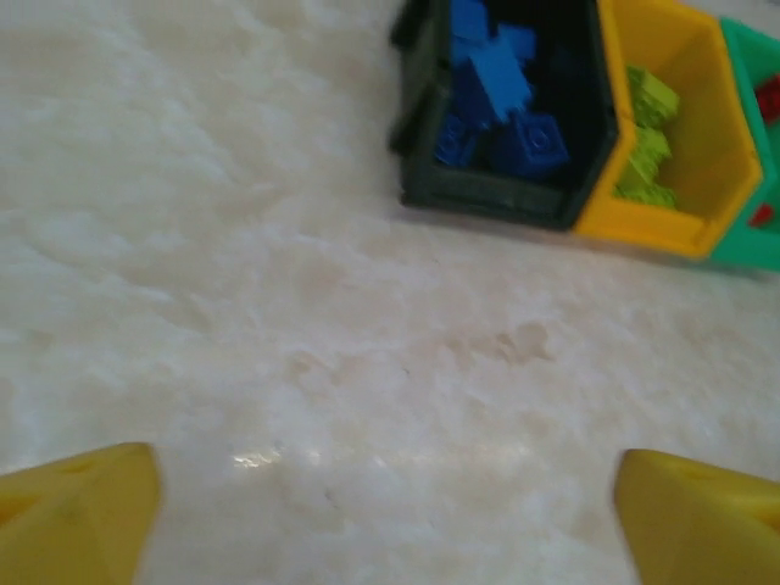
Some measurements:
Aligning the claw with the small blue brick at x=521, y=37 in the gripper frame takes 9.7 cm to the right and 8.9 cm up.
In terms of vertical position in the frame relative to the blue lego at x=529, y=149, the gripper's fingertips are further down.
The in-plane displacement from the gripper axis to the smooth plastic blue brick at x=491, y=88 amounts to 6.3 cm to the right and 5.9 cm up.
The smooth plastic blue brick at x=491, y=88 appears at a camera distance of 28.5 cm.
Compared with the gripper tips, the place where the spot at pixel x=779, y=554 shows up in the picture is lower.
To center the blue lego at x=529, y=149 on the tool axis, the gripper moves 9.3 cm to the right and 2.2 cm up.
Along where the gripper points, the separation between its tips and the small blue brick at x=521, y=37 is 32.1 cm.
